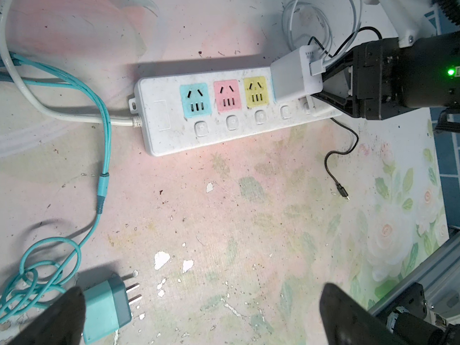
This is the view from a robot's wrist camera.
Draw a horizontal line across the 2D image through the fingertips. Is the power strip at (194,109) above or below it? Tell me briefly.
In the 2D image, the power strip at (194,109) is above the fingertips.
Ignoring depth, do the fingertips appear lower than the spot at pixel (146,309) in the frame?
No.
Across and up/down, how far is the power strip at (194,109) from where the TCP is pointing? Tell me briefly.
I'd say 0.3 inches to the left and 0.3 inches up.
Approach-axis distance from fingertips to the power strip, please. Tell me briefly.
About 7.6 inches, forward only.
